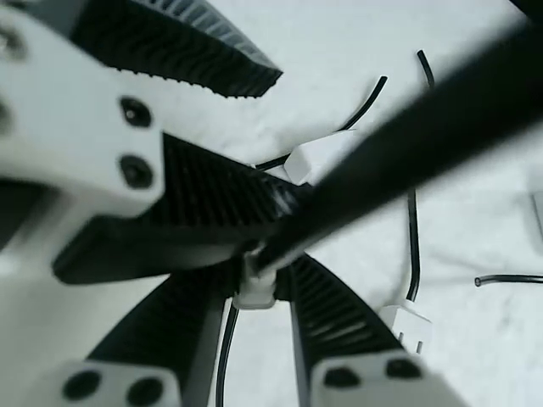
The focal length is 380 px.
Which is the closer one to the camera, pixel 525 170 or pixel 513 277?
pixel 513 277

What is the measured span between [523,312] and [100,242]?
0.942 feet

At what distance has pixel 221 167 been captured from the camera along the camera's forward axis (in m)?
0.082

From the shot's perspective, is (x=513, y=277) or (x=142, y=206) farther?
(x=513, y=277)

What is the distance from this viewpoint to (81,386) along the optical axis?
71 millimetres

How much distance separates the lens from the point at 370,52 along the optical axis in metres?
0.306

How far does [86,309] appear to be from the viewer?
208 mm

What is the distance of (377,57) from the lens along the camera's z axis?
12.07 inches

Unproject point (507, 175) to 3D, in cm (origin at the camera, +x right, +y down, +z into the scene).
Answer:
(18.2, -1.7, 29.3)

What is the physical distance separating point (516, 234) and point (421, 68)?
0.145 m

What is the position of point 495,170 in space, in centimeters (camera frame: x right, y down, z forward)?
(17.2, -2.0, 29.3)

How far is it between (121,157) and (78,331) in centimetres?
18.0

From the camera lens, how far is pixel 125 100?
66mm

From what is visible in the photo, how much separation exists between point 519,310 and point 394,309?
100mm

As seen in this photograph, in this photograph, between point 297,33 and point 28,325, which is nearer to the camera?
point 28,325

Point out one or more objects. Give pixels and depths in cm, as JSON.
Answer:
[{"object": "small white plug", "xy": [255, 292], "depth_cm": 12.1}, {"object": "loose two-prong plug", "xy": [407, 326], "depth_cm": 21.9}]

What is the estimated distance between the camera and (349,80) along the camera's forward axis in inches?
11.54

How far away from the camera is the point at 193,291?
107 millimetres
